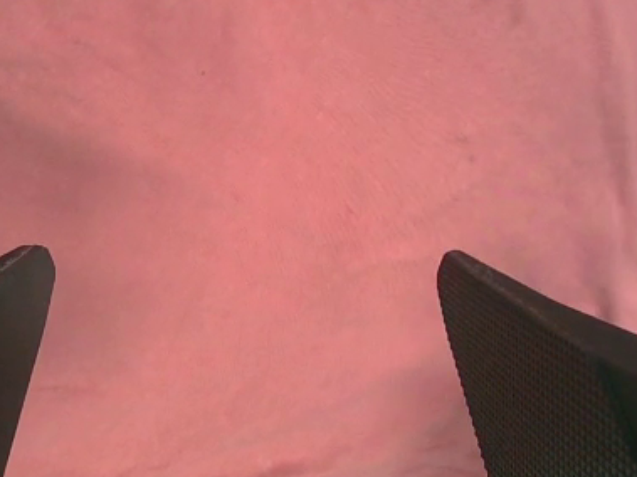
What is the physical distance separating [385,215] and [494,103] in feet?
0.242

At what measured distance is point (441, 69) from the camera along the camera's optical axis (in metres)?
0.273

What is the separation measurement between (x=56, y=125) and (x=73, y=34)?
1.06 inches

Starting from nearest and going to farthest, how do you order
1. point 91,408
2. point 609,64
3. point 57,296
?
point 57,296, point 91,408, point 609,64

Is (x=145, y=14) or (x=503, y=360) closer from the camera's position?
(x=503, y=360)

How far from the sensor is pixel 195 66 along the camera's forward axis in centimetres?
20.7

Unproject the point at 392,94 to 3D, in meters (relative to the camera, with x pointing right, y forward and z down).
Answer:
(0.029, 0.262, -0.057)

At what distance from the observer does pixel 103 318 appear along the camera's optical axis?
217 millimetres

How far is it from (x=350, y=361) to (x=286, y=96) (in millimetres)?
127

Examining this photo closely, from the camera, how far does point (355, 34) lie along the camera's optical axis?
0.241 metres

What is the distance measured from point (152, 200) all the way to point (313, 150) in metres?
0.066

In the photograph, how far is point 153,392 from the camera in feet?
0.787

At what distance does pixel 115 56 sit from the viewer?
190 millimetres

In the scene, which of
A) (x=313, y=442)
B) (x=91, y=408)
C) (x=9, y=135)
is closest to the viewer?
(x=9, y=135)

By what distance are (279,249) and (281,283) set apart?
0.56 inches

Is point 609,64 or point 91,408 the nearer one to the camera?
point 91,408

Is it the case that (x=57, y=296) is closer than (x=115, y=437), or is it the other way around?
(x=57, y=296)

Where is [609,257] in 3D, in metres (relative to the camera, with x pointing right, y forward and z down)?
(0.169, 0.406, 0.010)

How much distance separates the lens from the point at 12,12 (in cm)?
16.8

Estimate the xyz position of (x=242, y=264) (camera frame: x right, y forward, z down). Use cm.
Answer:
(-2.8, 24.5, 1.0)

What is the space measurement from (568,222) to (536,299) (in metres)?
0.270

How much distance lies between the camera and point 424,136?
0.280 metres

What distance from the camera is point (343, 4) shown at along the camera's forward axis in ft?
0.766
